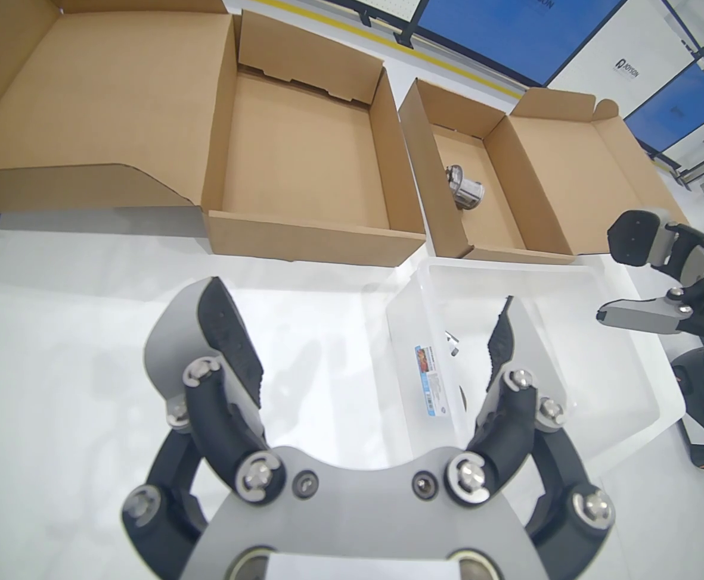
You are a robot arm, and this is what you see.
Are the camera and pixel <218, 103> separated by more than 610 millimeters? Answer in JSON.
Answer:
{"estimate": false}
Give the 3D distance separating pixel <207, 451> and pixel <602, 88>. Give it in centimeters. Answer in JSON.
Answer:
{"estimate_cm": 355.5}
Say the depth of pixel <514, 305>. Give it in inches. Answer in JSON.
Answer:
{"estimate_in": 4.1}
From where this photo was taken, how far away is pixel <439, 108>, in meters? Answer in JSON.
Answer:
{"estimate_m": 0.481}
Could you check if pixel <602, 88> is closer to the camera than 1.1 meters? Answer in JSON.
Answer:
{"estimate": false}
